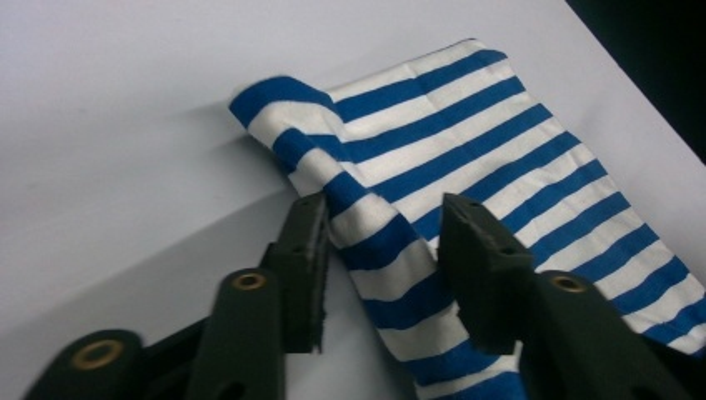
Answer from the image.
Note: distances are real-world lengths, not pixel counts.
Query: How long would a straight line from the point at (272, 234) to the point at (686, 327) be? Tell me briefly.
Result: About 192mm, straight-line.
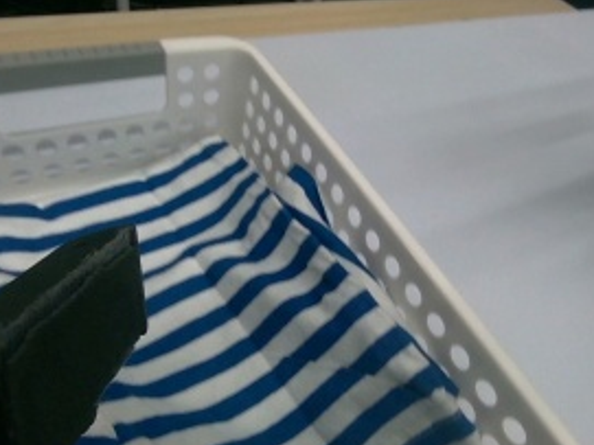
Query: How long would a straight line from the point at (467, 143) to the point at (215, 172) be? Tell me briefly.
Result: About 211mm, straight-line.
